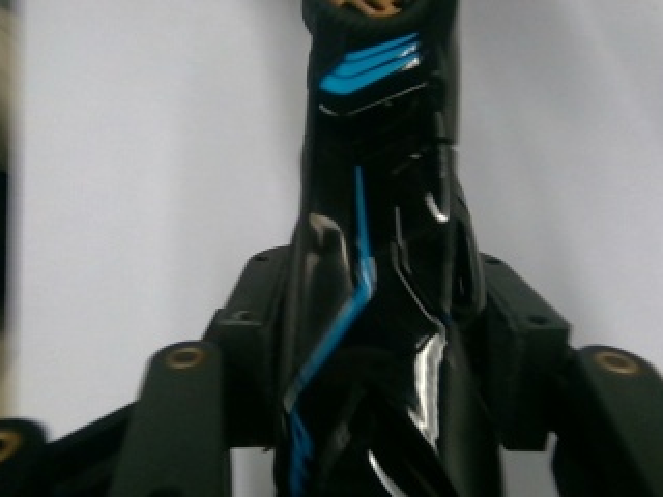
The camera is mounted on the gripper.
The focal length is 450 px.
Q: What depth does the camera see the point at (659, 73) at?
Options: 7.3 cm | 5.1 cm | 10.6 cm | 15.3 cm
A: 15.3 cm
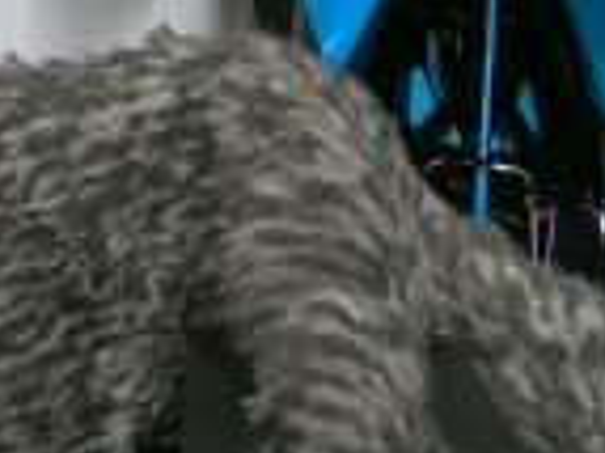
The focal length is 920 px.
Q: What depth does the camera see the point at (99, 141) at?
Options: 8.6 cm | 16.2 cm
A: 8.6 cm
